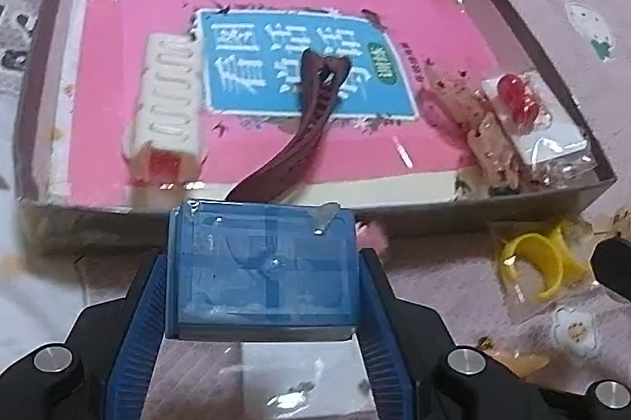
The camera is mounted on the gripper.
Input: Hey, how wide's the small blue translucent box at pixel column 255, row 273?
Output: 41mm
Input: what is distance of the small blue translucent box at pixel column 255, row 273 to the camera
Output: 105mm
